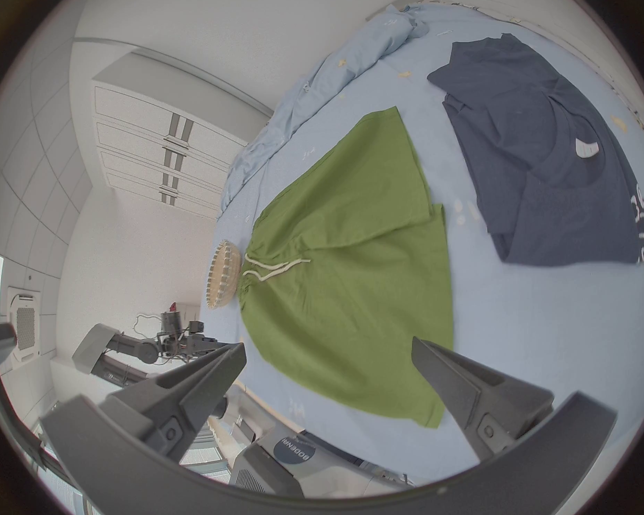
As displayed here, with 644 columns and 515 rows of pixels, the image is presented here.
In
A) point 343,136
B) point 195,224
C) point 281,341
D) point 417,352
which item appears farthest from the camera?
point 195,224

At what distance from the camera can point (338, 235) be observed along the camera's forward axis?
0.28m

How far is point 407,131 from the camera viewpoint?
0.826ft

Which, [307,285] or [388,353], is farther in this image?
[307,285]

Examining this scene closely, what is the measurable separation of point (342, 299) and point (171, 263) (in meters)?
3.16

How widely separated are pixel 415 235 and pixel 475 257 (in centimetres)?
7.5

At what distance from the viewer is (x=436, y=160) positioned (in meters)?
0.21

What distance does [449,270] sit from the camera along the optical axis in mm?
172

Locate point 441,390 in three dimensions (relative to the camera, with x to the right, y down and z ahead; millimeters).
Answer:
(52, 58, 57)

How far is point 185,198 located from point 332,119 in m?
2.22

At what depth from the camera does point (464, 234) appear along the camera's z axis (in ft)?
0.56

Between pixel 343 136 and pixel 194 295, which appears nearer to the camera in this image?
pixel 343 136

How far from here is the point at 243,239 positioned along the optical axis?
69.1cm

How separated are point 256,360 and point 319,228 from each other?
380 millimetres

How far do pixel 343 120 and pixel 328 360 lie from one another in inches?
21.03

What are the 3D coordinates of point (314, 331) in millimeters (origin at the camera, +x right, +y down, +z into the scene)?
(-13, 123, 285)

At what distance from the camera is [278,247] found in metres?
0.39

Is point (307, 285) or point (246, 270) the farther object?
point (246, 270)

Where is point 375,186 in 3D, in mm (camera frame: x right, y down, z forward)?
(86, -116, 273)

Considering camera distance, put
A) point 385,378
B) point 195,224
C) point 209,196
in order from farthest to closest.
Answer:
point 195,224 → point 209,196 → point 385,378

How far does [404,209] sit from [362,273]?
0.342 feet

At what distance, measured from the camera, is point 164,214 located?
2.04 m

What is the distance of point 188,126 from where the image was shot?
38.45 inches
